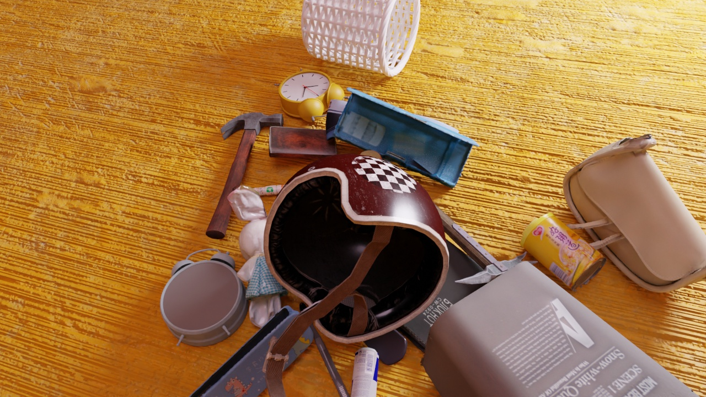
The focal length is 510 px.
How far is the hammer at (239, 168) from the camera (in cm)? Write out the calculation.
Opposite edges: (274, 113), (209, 237)
Physical size across the line of sight ≈ 25.3 cm
Size in pixels = √((274 - 209)² + (237 - 113)²) = 140 px
Depth = focal length × physical size / size in pixels = 510 × 25.3 / 140 = 92.2 cm
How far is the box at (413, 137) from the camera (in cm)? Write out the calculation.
Opposite edges: (342, 111), (465, 163)
Physical size across the line of sight ≈ 22.0 cm
Size in pixels = √((465 - 342)² + (163 - 111)²) = 134 px
Depth = focal length × physical size / size in pixels = 510 × 22.0 / 134 = 83.7 cm
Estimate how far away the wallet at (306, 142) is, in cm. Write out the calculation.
Opposite edges: (268, 141), (336, 145)
Physical size across the line of sight ≈ 12.5 cm
Size in pixels = √((336 - 268)² + (145 - 141)²) = 68 px
Depth = focal length × physical size / size in pixels = 510 × 12.5 / 68 = 93.8 cm
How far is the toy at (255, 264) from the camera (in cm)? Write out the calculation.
Opposite edges: (237, 188), (270, 319)
Physical size across the line of sight ≈ 20.5 cm
Size in pixels = √((270 - 237)² + (319 - 188)²) = 135 px
Depth = focal length × physical size / size in pixels = 510 × 20.5 / 135 = 77.4 cm
